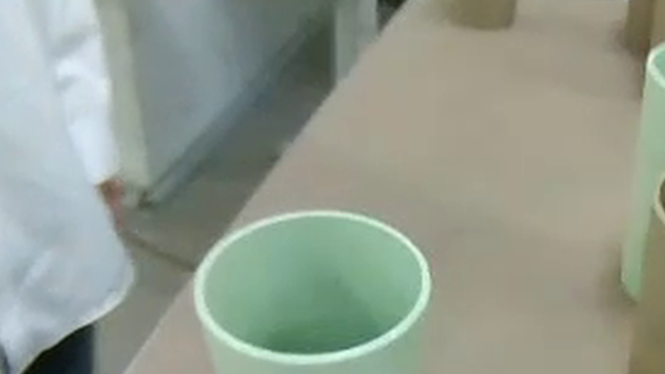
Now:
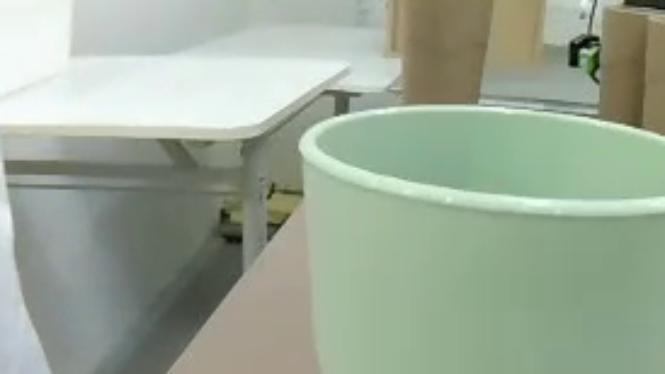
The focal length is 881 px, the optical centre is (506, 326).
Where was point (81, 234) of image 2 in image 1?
[200, 3]
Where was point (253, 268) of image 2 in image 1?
[280, 155]
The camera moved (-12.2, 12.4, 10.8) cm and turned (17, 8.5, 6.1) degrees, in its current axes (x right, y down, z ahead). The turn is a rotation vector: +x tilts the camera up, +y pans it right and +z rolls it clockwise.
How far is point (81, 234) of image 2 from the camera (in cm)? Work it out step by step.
Same point in image 1: (200, 3)
Lens distortion: too large to triangulate
Depth: about 208.9 cm
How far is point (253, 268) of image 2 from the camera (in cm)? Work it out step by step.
Same point in image 1: (280, 155)
Lens distortion: too large to triangulate
Depth: about 53.8 cm
